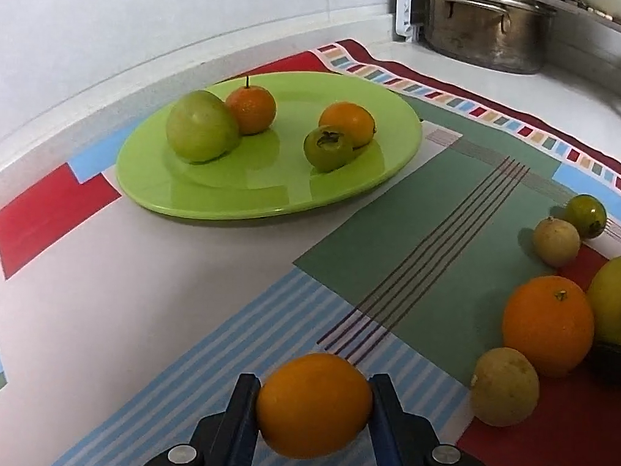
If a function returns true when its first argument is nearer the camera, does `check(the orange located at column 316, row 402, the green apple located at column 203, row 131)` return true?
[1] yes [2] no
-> 1
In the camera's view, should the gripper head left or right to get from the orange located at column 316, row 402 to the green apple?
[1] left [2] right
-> 1
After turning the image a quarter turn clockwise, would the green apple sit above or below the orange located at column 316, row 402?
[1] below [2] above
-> 2
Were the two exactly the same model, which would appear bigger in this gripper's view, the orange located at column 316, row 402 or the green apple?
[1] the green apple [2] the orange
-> 2
